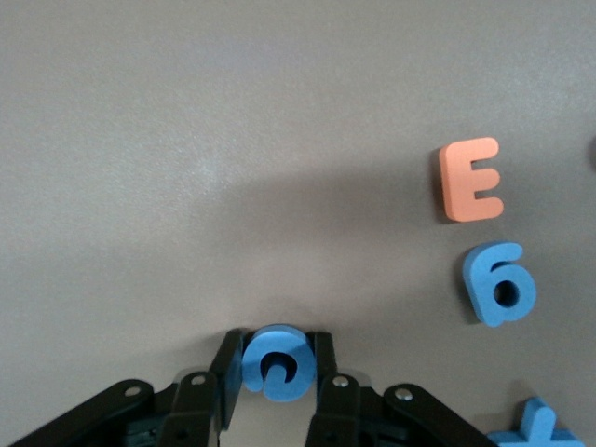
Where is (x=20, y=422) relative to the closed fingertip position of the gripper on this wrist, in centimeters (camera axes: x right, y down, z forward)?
(-12.0, 2.8, 0.2)

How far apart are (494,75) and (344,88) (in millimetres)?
61

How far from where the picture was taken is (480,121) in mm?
146

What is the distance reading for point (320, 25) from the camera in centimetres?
14.4

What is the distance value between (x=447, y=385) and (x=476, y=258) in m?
0.06

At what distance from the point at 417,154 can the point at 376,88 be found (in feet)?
0.10

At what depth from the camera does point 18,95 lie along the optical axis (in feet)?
0.49

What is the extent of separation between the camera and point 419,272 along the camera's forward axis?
0.15m

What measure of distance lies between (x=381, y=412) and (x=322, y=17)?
0.14 m

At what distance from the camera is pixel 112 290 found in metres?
0.16

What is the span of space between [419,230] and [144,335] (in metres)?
0.13

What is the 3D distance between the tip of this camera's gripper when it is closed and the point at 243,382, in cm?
1.7

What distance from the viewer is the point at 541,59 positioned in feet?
0.47

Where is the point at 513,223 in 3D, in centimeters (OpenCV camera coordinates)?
(8.9, -0.2, 15.0)

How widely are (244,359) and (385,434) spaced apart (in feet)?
0.22

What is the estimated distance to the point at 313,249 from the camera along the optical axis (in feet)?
0.51

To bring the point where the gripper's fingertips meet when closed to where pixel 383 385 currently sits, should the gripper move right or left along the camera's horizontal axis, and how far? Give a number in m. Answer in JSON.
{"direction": "right", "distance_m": 0.047}

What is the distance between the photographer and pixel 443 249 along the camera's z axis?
0.500 feet

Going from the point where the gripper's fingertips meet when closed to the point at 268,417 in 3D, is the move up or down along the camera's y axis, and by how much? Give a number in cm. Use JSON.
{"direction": "down", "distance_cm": 2.4}

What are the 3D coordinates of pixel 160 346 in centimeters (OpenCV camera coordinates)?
(-6.3, 5.3, 16.1)

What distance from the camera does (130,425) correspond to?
0.339 ft

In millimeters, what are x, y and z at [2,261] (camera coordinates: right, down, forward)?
(-132, 15, 158)
